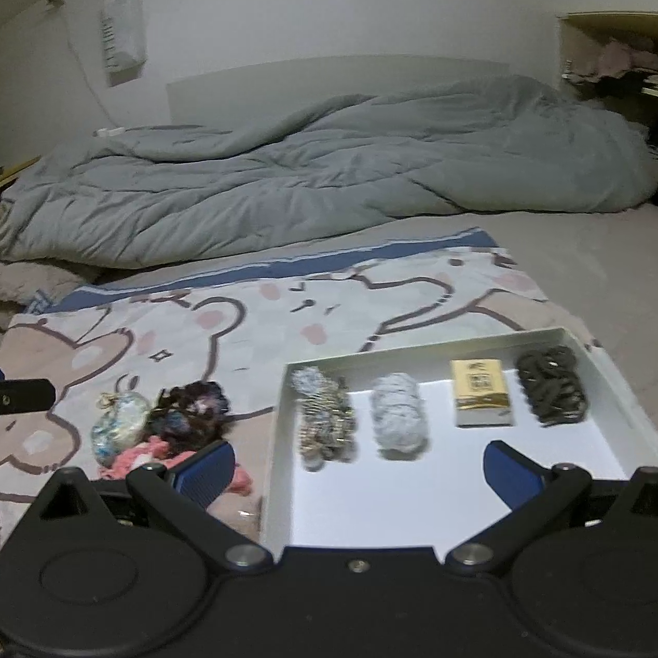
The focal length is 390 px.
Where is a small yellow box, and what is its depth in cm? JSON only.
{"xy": [481, 393], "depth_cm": 36.3}
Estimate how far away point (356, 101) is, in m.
0.982
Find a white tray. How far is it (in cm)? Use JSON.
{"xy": [629, 414], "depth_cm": 29.1}
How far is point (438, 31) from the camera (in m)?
0.952
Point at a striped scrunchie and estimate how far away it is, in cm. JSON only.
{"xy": [326, 422], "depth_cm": 34.7}
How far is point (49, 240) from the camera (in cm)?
60.5
